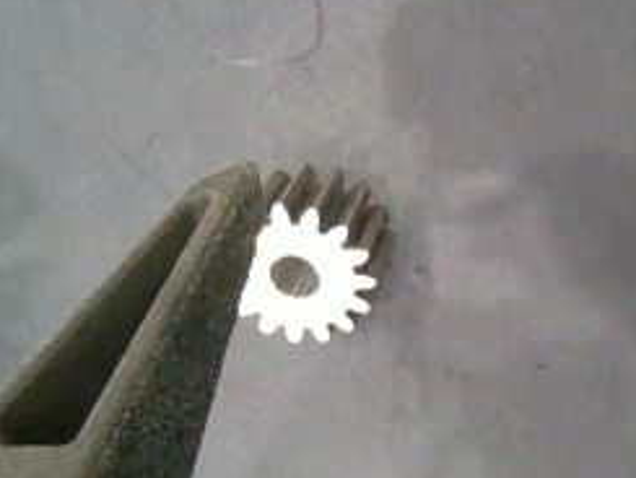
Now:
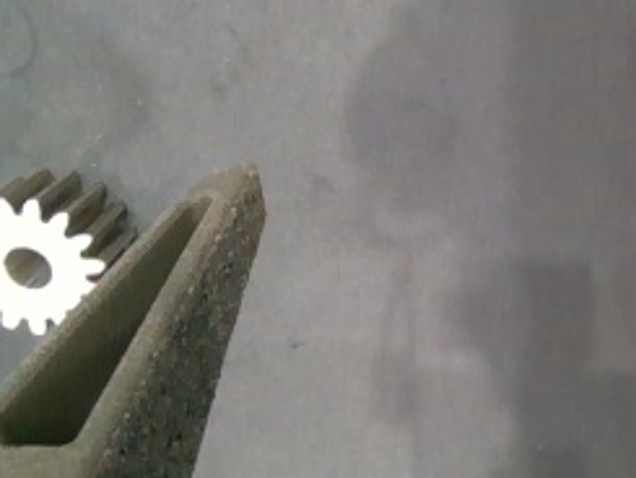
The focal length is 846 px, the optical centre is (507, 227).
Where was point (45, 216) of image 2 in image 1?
[323, 226]
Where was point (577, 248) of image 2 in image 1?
out of view
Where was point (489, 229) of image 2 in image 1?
out of view
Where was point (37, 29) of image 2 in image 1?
[326, 16]
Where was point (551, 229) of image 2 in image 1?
out of view
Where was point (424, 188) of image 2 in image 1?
out of view
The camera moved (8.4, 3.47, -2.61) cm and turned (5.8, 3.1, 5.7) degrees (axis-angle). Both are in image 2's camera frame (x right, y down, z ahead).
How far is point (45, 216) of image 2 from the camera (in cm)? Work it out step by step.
Same point in image 1: (323, 226)
Lens distortion: small
With the camera's turn undone = (323, 226) rotated by (-5.8, -3.1, -5.7) degrees = (278, 333)
Shift in x = 278 - 45 = 233 px
Pixels from centre = 278 - 507 = -229 px
Depth = (focal length · move right - pixels from centre · move ahead) / shift = (846 · 8.4 - (-229) · (-2.61)) / 233 = (7106.4 - 597.69) / 233 = 6508.71 / 233 = 27.9 cm
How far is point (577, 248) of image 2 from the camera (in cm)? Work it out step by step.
Same point in image 1: out of view, so can't triangulate
Estimated depth ≈ 31.5 cm
